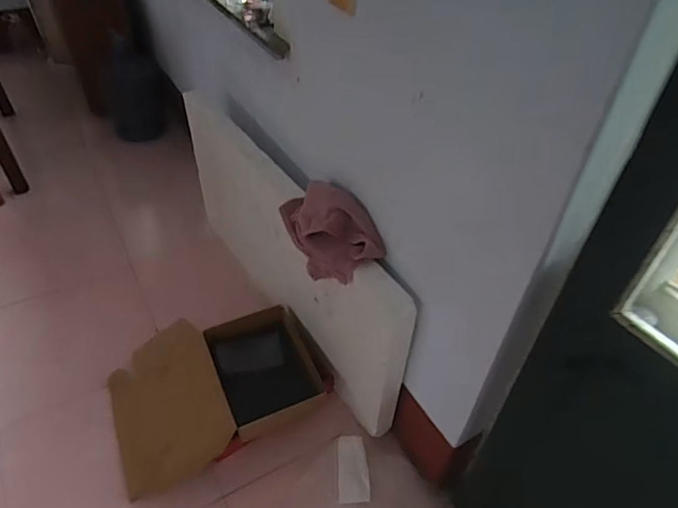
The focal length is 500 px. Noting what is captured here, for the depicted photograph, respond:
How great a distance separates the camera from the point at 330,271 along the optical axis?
1.214 m

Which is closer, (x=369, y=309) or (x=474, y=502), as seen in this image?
(x=369, y=309)

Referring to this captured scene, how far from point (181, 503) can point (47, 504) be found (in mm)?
370

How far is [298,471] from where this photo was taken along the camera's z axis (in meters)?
1.435

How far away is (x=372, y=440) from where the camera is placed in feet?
4.915

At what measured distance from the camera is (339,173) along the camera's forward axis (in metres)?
1.315

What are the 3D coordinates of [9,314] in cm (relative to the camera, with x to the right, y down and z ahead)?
(-126.7, 23.2, 191.0)

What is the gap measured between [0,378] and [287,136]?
131.4cm

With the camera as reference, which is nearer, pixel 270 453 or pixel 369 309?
pixel 369 309

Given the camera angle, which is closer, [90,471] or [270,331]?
[90,471]

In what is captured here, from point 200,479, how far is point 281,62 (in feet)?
3.837

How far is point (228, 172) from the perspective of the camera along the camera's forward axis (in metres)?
1.865

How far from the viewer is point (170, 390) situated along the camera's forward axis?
1.510 m

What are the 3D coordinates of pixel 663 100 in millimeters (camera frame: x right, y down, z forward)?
(339, -161, 520)

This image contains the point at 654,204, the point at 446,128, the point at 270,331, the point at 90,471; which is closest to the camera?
the point at 654,204

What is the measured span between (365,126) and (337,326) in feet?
1.828

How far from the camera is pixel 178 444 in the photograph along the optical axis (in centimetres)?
141.6

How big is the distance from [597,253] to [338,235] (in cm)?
61.3

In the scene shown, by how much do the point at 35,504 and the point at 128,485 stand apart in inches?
9.86

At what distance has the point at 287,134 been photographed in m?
1.467

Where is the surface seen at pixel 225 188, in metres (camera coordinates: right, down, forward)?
(-0.452, -0.260, 1.973)

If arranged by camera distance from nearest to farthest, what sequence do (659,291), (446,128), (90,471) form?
1. (659,291)
2. (446,128)
3. (90,471)

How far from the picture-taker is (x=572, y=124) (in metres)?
0.639
